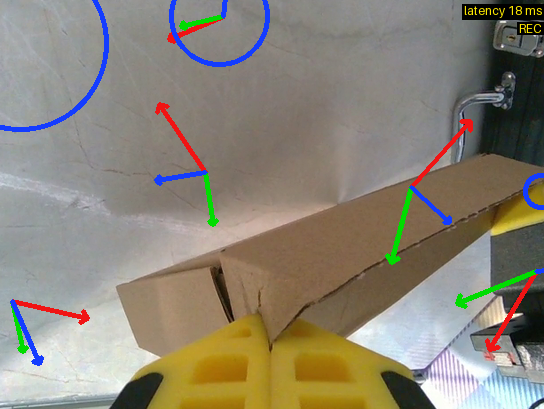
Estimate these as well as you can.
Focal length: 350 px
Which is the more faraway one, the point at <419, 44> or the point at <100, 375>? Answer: The point at <100, 375> is further away.
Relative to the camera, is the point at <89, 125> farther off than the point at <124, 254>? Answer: No
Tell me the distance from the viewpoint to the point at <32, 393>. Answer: The point at <32, 393> sits about 29.0 centimeters away.
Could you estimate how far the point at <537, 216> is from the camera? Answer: 18.2 centimeters.
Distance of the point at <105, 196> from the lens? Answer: Its depth is about 22.4 centimeters.
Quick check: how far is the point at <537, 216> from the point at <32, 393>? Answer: Looks like 38.9 centimeters.
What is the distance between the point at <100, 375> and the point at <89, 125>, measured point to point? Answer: Roughly 23.9 centimeters in a straight line.
